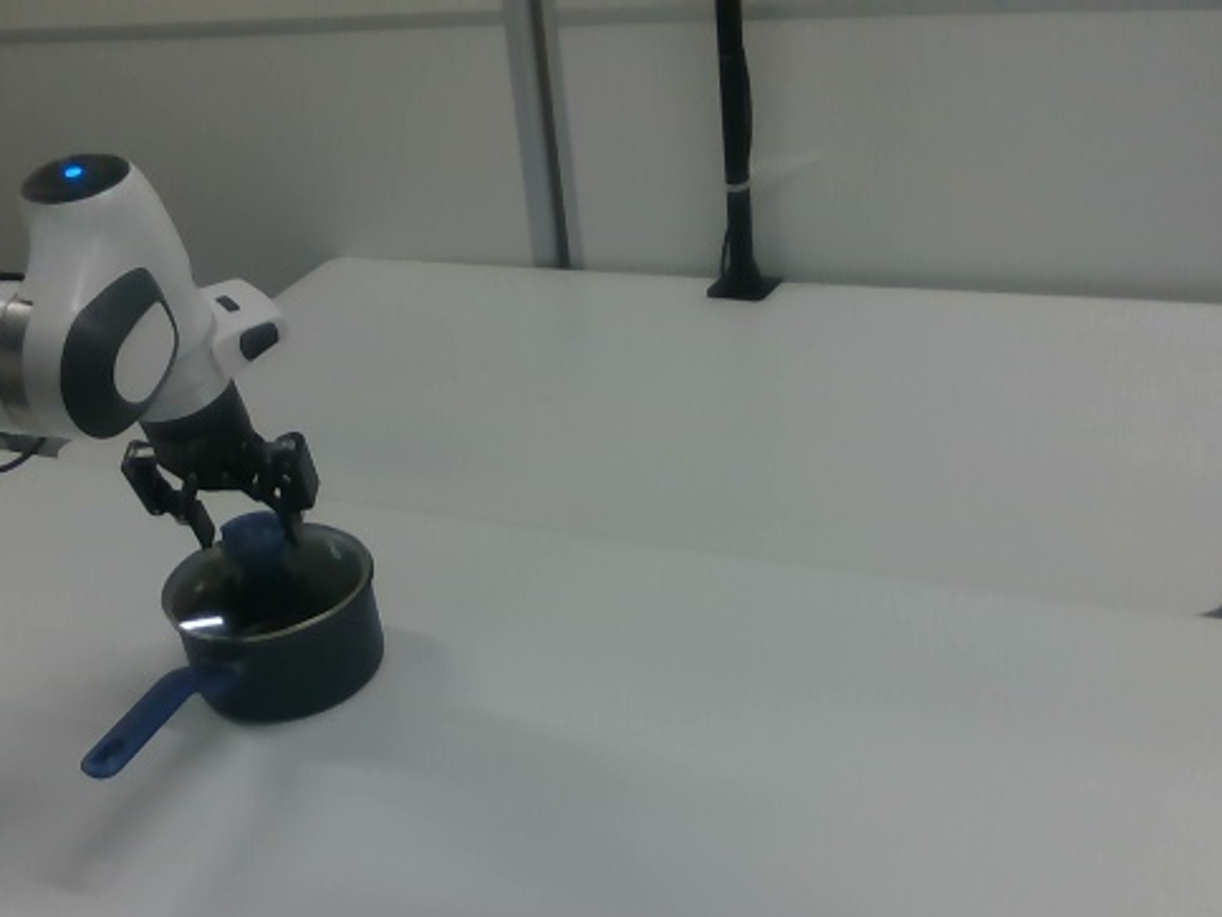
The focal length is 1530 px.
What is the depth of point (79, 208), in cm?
94.2
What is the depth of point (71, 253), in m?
0.941
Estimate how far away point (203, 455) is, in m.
1.112
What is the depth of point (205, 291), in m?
1.102
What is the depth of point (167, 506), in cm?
120.7
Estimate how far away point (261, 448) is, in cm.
114.7
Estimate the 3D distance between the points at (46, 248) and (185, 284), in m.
0.105
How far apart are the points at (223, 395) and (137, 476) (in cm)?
12.2
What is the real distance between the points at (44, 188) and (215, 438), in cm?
22.0
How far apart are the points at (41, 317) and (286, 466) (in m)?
0.254
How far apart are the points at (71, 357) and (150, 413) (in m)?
0.146
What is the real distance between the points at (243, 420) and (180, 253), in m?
0.151
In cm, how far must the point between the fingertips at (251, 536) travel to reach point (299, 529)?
4.9
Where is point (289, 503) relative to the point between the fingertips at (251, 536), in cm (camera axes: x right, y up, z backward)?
3.8, 2.3, 5.1
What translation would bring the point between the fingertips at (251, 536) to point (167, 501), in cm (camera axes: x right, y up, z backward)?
-6.0, 2.6, 3.3
